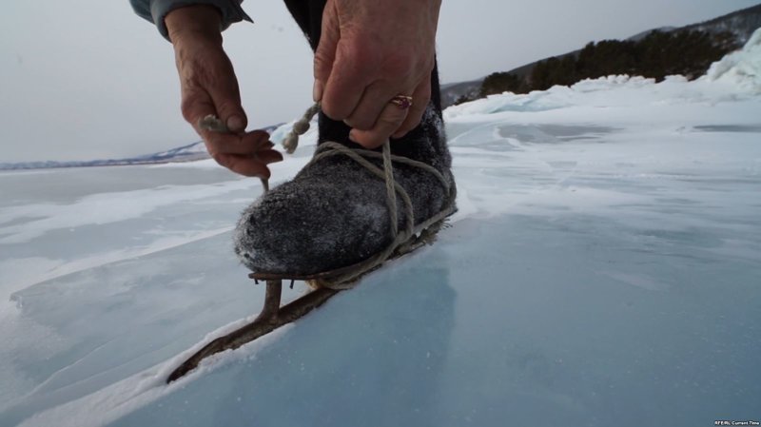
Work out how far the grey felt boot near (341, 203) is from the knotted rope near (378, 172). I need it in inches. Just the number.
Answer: 3.1
